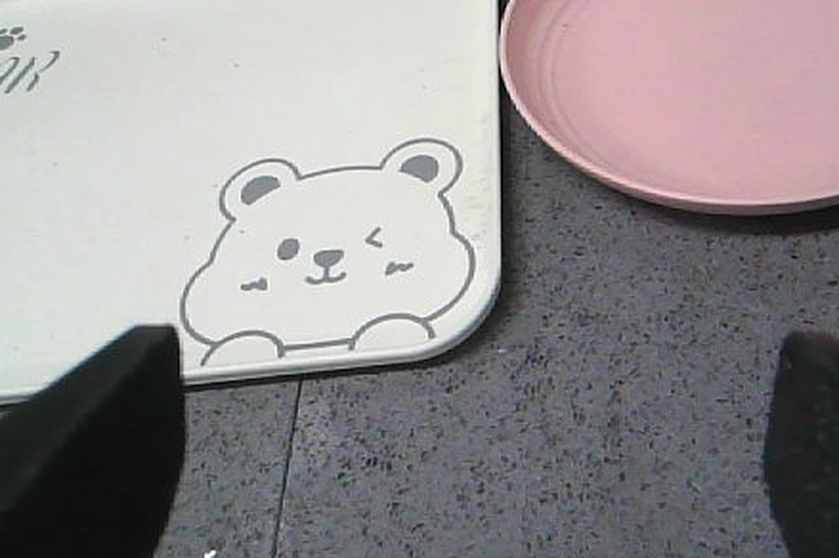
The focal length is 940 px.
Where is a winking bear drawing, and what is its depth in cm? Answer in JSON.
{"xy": [352, 257], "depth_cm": 37.4}
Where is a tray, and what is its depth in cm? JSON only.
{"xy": [232, 144], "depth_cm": 43.2}
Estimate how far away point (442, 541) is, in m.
0.296
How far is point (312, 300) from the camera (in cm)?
36.3
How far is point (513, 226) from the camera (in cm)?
37.3
